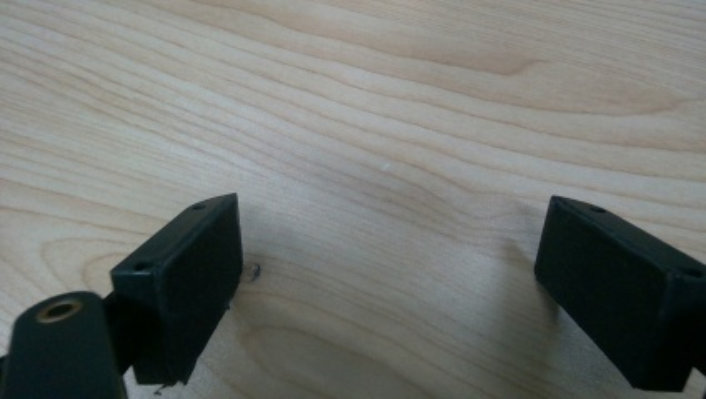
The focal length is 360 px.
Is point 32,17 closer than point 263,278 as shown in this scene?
No

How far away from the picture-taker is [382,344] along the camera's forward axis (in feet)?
0.313

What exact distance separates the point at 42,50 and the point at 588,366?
0.218m

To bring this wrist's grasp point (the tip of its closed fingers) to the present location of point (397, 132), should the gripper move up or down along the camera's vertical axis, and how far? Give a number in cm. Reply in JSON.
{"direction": "up", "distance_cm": 2.9}

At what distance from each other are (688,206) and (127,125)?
186 millimetres

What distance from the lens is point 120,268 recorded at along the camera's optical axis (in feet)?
0.198

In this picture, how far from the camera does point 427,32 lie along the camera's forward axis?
0.146 meters

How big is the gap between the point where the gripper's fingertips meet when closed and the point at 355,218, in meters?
0.008

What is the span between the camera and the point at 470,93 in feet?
0.431

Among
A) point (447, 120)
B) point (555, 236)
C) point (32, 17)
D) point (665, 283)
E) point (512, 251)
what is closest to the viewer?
point (665, 283)

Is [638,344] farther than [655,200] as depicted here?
No

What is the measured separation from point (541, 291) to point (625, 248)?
0.130 ft

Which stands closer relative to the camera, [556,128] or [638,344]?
[638,344]

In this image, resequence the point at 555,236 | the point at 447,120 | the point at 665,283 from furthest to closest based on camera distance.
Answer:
the point at 447,120, the point at 555,236, the point at 665,283

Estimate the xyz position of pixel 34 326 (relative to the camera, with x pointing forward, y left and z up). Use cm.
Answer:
(5.4, 4.8, -1.9)

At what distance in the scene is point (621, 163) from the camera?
11.8 cm

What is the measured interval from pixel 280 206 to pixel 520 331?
7.6cm

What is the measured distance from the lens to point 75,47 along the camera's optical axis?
145 mm

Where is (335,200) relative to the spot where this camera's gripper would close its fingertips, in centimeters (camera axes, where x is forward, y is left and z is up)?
(0.1, 1.4, 0.6)

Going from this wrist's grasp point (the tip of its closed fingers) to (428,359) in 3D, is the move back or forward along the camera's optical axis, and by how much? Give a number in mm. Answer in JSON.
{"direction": "back", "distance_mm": 18}

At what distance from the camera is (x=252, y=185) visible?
0.116 metres

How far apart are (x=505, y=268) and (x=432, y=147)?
45 millimetres

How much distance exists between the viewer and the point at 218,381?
9.2cm

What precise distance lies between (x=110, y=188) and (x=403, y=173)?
9.4 centimetres

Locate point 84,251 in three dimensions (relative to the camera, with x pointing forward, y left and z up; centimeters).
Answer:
(10.6, 8.0, -1.6)

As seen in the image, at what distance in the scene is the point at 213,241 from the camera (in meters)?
0.078

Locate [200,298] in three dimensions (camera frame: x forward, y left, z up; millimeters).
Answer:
(72, 30, -20)
